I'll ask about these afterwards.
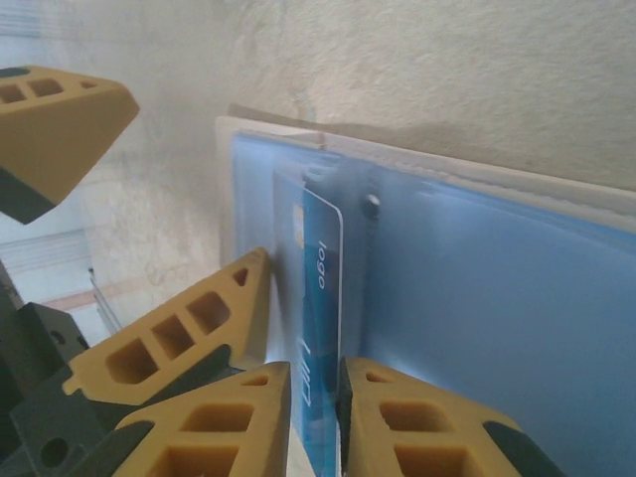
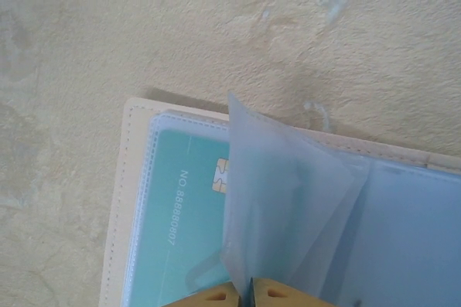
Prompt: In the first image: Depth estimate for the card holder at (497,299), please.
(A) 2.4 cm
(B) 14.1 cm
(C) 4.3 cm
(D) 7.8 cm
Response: D

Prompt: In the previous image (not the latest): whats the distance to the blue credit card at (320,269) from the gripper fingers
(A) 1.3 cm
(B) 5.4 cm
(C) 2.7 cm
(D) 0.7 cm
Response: C

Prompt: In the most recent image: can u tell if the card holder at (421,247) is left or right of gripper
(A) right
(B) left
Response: A

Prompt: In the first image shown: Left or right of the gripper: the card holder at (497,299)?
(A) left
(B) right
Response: B

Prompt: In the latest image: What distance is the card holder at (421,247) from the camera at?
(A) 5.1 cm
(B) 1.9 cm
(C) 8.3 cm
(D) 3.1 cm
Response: C

